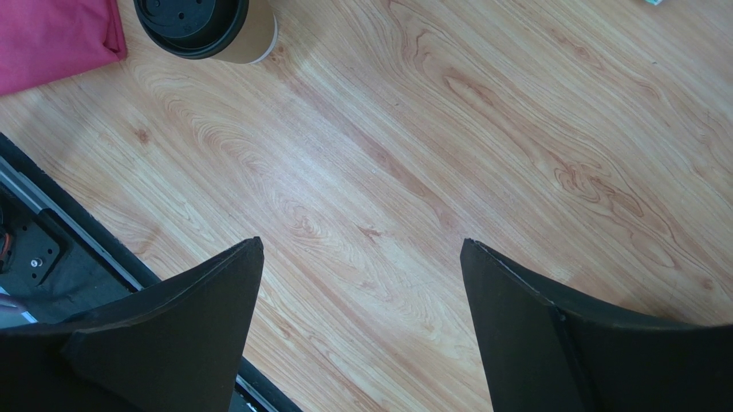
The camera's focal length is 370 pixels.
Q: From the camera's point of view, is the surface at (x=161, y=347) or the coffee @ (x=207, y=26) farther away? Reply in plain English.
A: I'd go with the coffee @ (x=207, y=26).
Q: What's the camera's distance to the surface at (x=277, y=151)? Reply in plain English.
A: Roughly 14.4 inches from the viewpoint.
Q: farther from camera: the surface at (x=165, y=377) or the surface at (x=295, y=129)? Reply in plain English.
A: Looks like the surface at (x=295, y=129).
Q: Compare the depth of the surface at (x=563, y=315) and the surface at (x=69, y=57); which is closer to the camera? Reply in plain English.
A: The surface at (x=563, y=315) is closest.
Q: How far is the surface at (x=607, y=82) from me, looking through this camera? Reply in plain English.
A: Estimated at 12.0 inches.
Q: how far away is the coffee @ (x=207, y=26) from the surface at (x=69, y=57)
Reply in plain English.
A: Around 8.6 inches, point to point.
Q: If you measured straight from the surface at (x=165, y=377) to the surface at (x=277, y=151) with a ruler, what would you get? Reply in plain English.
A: Close to 12.0 inches.
